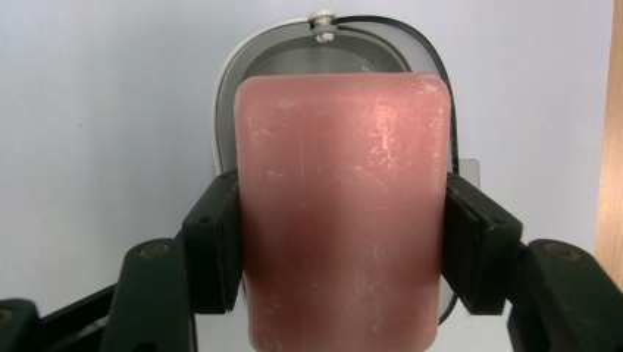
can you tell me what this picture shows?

a scuffed pink block with rounded corners sits between two black gripper fingers, above a grey and white rounded object with a black cord or band around it, on a pale surface.

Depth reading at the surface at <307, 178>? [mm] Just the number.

75

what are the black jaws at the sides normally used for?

they're gripper fingers, used for grabbing and holding things.

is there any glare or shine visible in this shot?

yes, there's a soft shiny highlight on the upper right part of the pink block.

